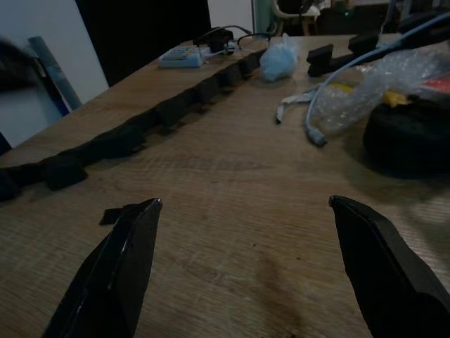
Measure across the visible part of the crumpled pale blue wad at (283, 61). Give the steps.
Real size ≈ 4.9 cm
Edges: (266, 50), (295, 69)
Apparent size = sqrt((295 - 266)^2 + (69 - 50)^2) = 35 px
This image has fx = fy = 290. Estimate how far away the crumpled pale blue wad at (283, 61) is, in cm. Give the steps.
Distance from the camera = focal length * real size / apparent size = 290 * 4.9 / 35 = 40.6 cm
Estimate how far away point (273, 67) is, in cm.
39.4
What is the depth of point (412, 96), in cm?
22.6
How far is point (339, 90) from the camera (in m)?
0.273
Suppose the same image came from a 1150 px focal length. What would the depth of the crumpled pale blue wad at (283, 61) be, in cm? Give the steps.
Distance from the camera = focal length * real size / apparent size = 1150 * 4.9 / 35 = 161.0 cm
